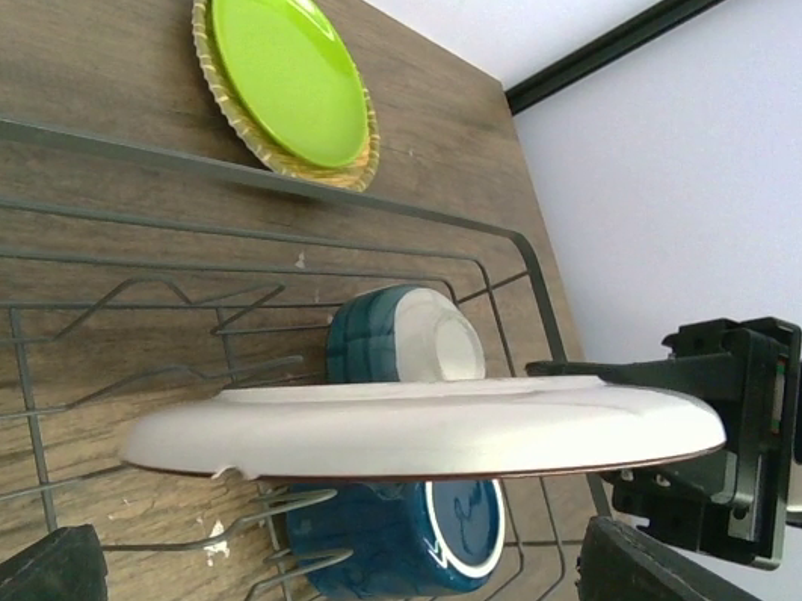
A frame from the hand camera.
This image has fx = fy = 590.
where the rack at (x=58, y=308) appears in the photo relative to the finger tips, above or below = above
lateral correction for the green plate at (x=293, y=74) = left
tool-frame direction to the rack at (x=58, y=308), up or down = down
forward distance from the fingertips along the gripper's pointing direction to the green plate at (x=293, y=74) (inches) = 16.1
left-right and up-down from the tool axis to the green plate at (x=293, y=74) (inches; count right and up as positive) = (-1.3, 2.7)
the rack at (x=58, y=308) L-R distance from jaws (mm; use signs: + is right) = -133
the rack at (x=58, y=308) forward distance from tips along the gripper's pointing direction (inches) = 7.4
